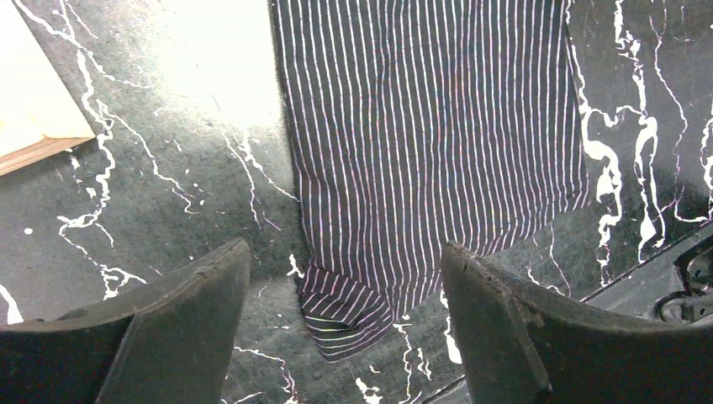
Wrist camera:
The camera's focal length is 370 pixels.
the underwear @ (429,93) distance from fingertips - 10.9 centimeters
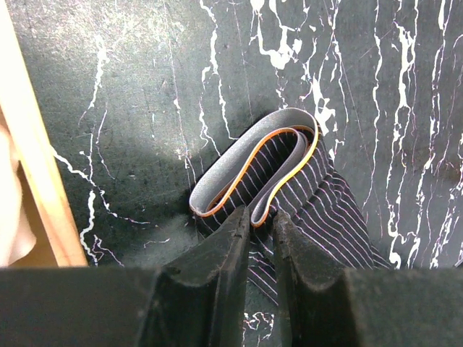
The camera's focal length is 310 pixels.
the striped underwear distance from fingertips - 3.2 centimeters
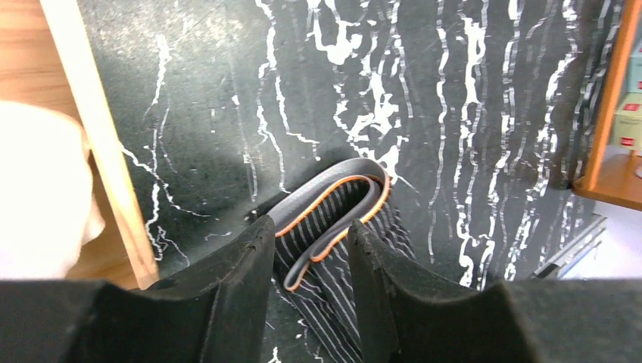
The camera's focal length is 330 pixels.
the striped underwear distance from fingertips - 4.8 centimeters
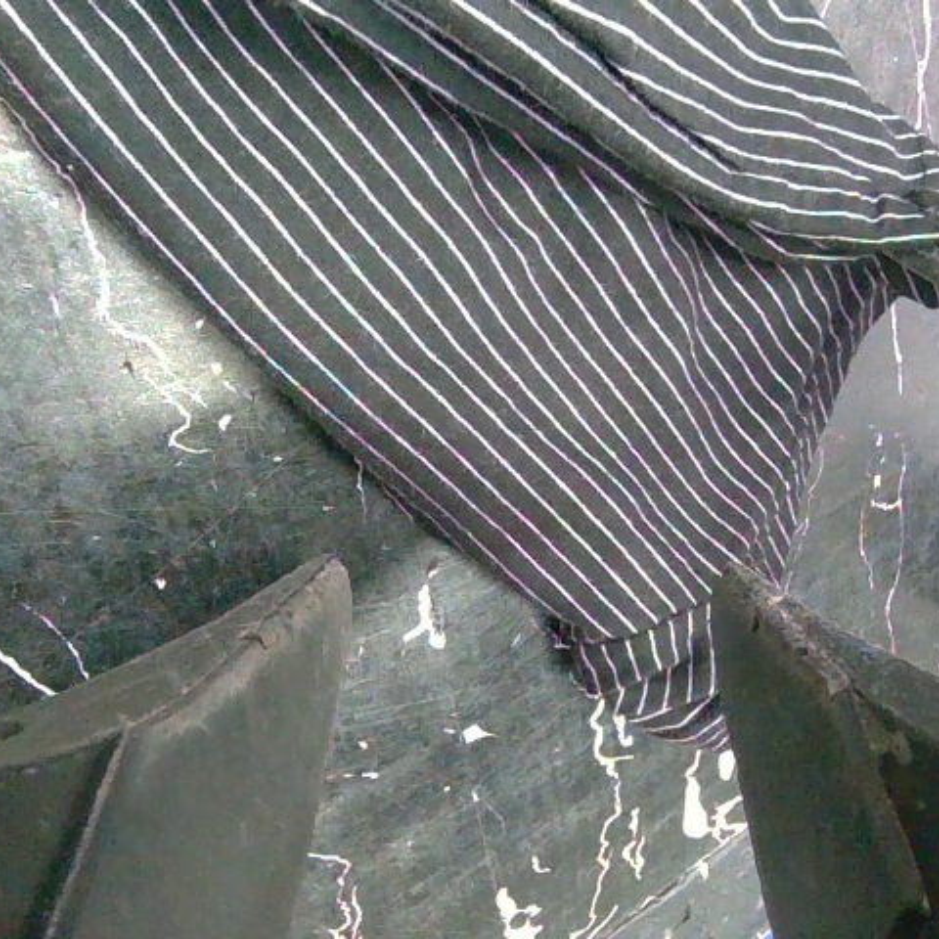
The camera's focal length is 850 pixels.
the cloth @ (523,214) distance from fingertips - 6.5 centimeters
